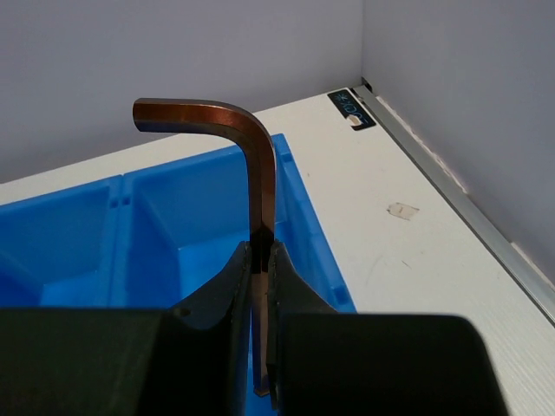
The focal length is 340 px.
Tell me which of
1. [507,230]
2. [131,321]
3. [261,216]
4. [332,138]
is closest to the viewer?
[131,321]

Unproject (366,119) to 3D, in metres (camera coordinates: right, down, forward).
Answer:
(0.130, -0.138, 0.497)

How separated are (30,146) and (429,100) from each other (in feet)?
1.911

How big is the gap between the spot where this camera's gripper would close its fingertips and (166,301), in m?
0.185

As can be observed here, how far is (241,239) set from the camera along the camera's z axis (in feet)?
1.237

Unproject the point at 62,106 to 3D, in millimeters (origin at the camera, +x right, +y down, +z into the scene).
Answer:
(-314, -157, 491)

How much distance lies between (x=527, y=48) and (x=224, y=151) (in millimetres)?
269

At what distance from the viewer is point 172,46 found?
475 millimetres

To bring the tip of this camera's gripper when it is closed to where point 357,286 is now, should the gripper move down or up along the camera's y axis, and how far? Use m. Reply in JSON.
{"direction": "down", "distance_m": 0.054}

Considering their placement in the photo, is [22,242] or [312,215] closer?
[312,215]

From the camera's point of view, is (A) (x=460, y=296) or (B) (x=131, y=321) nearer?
(B) (x=131, y=321)

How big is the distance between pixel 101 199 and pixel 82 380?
0.315 metres

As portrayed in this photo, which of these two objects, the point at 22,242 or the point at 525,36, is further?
the point at 22,242

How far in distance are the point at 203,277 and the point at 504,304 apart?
28.3 centimetres

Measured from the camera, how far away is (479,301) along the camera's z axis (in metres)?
0.302

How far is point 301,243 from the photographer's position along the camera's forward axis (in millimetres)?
287

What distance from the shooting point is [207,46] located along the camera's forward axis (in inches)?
19.19

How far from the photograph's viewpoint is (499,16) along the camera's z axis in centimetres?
29.4

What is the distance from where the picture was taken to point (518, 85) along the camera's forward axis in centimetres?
29.5

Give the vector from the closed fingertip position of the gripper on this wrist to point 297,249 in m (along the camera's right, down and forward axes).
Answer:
(0.025, 0.018, 0.178)

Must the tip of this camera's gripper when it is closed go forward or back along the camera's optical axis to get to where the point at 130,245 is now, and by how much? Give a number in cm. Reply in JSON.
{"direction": "forward", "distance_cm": 10.5}

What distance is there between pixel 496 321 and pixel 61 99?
1.953 feet

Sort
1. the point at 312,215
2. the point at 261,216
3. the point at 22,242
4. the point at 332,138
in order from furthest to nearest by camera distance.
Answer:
the point at 332,138
the point at 22,242
the point at 312,215
the point at 261,216

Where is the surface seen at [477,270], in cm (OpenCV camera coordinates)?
(19.1, 5.5, 32.2)

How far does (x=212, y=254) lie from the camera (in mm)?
370

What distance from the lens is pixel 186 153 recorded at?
496 mm

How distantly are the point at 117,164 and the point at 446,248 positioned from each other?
45.4 centimetres
